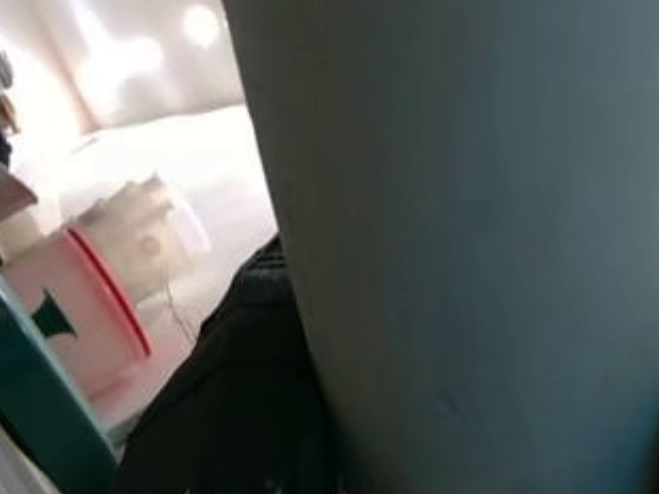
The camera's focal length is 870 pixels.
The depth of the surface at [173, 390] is 7.3cm.
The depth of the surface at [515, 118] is 5.2cm.
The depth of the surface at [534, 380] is 6.1cm.
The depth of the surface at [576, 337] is 5.9cm.
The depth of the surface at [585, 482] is 6.8cm.
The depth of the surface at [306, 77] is 5.5cm.
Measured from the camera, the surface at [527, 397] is 6.2cm away.
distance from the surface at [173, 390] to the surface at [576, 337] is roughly 3.3cm
